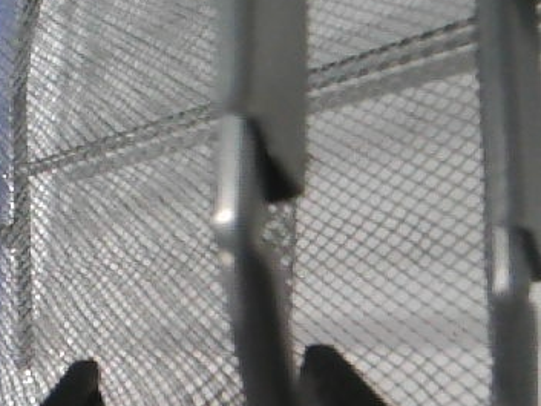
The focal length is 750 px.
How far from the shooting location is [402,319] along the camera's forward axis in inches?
8.38

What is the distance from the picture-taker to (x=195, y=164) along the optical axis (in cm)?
27.1

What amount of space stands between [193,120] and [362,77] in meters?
0.07

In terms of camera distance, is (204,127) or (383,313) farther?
(204,127)

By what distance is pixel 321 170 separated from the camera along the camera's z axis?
0.23 m

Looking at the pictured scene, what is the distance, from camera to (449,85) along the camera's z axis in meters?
0.21

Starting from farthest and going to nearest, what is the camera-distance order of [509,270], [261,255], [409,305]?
[409,305] > [509,270] > [261,255]

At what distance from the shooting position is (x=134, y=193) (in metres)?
0.29

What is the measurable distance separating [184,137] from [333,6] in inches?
2.84

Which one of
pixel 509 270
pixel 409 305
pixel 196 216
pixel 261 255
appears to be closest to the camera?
pixel 261 255

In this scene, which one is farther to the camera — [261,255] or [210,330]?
[210,330]

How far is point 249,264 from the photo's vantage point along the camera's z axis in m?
0.08

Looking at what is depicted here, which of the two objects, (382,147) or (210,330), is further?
(210,330)

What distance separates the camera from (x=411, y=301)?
21.1cm

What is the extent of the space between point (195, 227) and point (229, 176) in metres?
0.19

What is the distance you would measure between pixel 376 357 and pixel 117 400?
0.11 meters

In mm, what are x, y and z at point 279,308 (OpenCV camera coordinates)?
(1, 11, 81)

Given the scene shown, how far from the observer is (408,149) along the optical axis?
0.699 ft

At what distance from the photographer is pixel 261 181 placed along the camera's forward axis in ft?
0.26

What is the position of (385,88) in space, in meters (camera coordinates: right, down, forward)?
(0.033, -0.033, 0.222)

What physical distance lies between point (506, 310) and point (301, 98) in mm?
58

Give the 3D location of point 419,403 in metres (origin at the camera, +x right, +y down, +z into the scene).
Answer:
(0.039, 0.053, 0.205)

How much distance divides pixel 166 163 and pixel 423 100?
4.19 inches
